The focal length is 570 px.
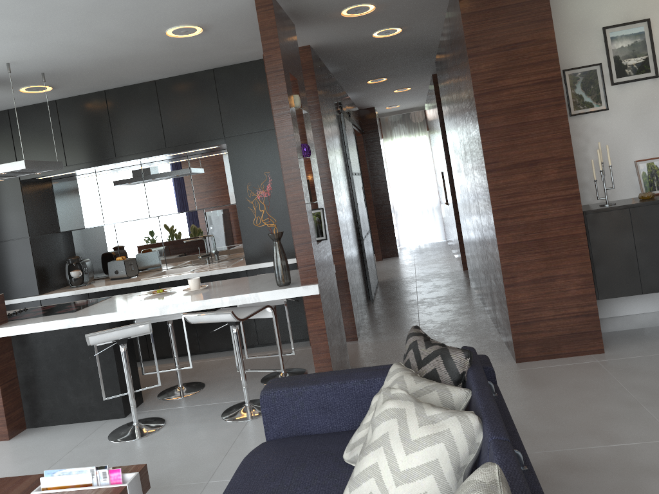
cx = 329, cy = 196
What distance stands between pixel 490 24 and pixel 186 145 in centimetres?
283

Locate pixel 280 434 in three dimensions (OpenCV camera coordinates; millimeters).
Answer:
(-210, 1031, 2460)

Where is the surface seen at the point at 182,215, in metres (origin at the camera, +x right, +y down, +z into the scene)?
(-1.52, 0.20, 5.89)

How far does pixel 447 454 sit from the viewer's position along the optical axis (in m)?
1.58

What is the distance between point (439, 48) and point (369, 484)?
4.69 m

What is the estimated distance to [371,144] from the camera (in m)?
9.56

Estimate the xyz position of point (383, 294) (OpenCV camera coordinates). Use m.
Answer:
(0.63, 1.15, 6.64)

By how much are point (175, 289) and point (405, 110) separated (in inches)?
284

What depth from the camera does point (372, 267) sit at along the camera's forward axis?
684 cm

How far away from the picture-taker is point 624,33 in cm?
396

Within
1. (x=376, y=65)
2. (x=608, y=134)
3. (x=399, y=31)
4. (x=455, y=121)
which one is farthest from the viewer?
(x=376, y=65)

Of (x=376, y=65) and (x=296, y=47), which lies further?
(x=376, y=65)

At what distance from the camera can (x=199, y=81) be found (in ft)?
16.8

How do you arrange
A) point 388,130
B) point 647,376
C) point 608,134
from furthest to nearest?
1. point 388,130
2. point 608,134
3. point 647,376

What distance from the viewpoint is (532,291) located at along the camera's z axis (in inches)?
145

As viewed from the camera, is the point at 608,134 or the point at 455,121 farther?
the point at 455,121

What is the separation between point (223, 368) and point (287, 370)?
0.69 m

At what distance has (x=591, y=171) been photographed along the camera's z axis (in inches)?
158

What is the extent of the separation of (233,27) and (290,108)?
94cm

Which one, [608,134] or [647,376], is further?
[608,134]

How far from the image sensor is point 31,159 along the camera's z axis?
211 inches

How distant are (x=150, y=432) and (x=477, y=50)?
3.17 m

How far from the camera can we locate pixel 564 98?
11.9 feet
